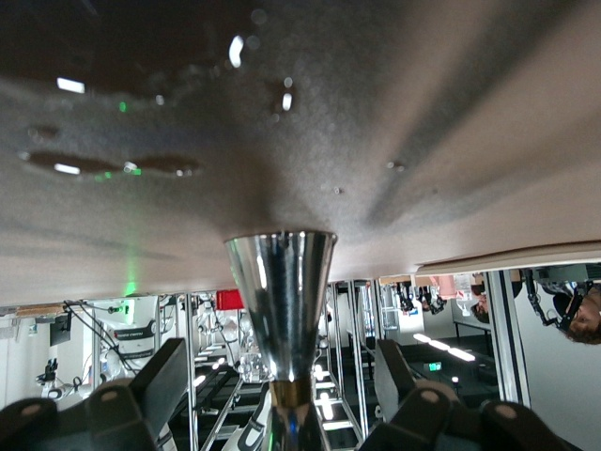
The distance from the fingertips to the jigger at (280, 268) is 0.068 m.
